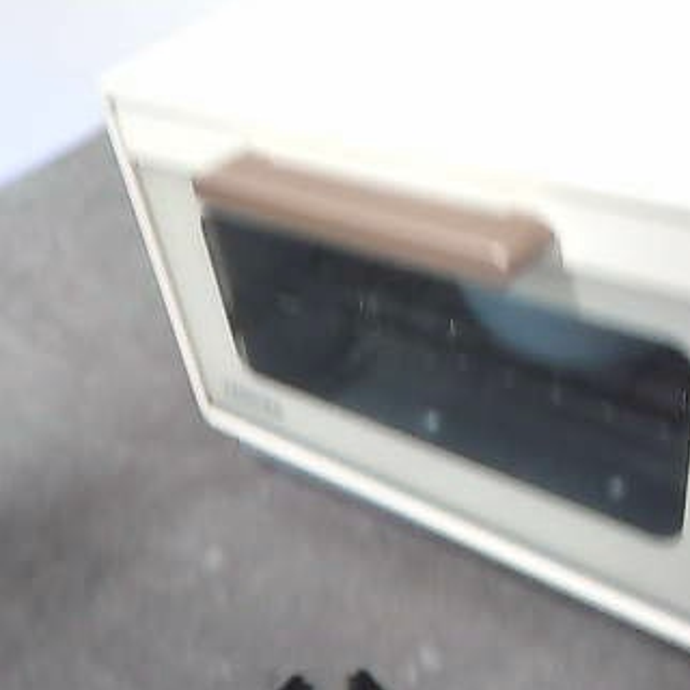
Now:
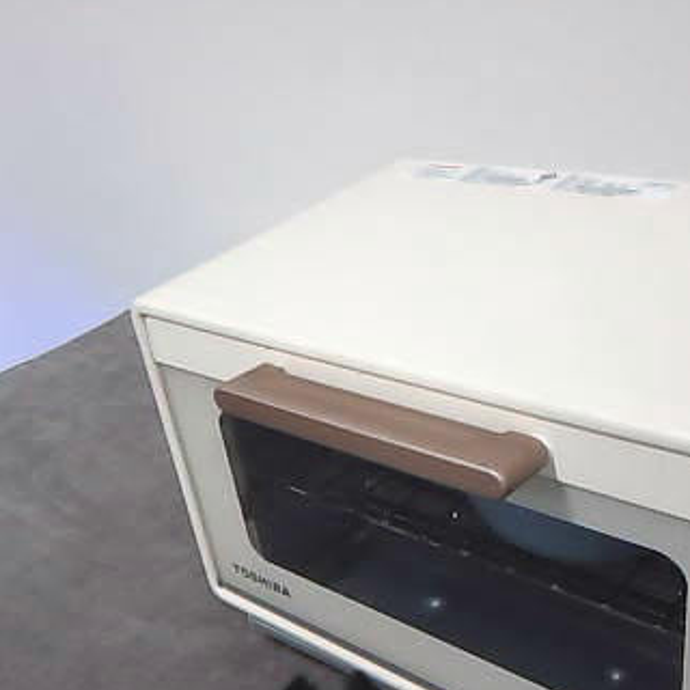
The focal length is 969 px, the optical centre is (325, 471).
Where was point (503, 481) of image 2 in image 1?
[505, 268]
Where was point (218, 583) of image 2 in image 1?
[208, 404]
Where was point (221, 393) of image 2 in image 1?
[201, 184]
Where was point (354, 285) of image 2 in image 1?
[340, 66]
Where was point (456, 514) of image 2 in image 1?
[453, 324]
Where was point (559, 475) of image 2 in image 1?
[565, 263]
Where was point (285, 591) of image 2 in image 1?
[277, 410]
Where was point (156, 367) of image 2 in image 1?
[132, 168]
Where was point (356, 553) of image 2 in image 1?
[349, 367]
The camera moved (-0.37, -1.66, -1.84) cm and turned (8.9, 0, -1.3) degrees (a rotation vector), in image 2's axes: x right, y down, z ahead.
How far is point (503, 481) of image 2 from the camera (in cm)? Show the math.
In image 1: (505, 268)
Lens distortion: small
Without the rotation = (505, 268) rotated by (-8.9, 0, 1.3) degrees = (504, 425)
Shift in y = 425 - 481 = -56 px
Pixels from centre = 425 - 471 = -46 px
Depth = (focal length · move down - pixels from centre · move ahead) / shift = (969 · (-1.66) - (-46) · (-1.84)) / (-56) = (-1608.54 - 84.64) / (-56) = -1693.18 / (-56) = 30.2 cm
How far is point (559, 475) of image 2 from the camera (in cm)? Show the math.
In image 1: (565, 263)
Lens distortion: small
Without the rotation = (565, 263) rotated by (-8.9, 0, 1.3) degrees = (563, 422)
Shift in y = 422 - 475 = -53 px
Pixels from centre = 422 - 471 = -49 px
Depth = (focal length · move down - pixels from centre · move ahead) / shift = (969 · (-1.66) - (-49) · (-1.84)) / (-53) = (-1608.54 - 90.16) / (-53) = -1698.7 / (-53) = 32.1 cm
